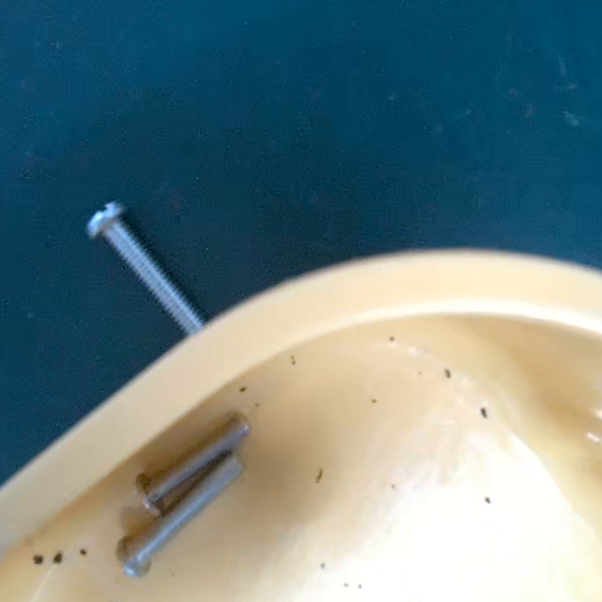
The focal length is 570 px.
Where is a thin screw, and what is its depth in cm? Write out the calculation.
Position in the image: (105, 223)
Edges: (98, 211), (181, 328)
Span in pixels = sqrt((181 - 98)^2 + (328 - 211)^2) = 143 px
Real span: about 2.9 cm
Depth = focal length * real span / span in pixels = 570 * 2.9 / 143 = 11.6 cm
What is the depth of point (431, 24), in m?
0.11
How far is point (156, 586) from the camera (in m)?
0.13
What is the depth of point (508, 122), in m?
0.12
